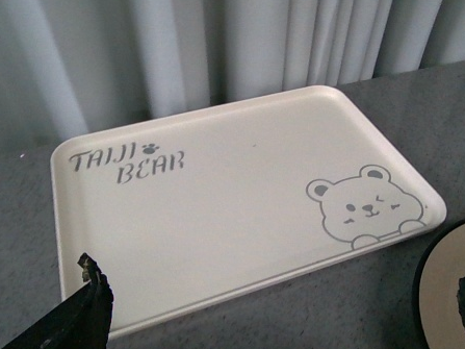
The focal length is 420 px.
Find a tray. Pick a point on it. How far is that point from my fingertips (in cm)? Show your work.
Where the fingertips would meet: at (281, 290), depth ≈ 10.2 cm
Tray: at (207, 206), depth ≈ 45.2 cm
Ahead = object depth − fingertip depth = 45.2 − 10.2 = 35.0 cm
Right of the fingertips ≈ -5.0 cm
Down from the fingertips ≈ -1.7 cm
Total distance = √(ahead² + right² + down²) = √(35.0² + (-5.0)² + (-1.7)²) = 35.4 cm
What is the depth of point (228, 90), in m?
0.603
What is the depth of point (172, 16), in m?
0.467
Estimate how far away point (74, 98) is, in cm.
49.8
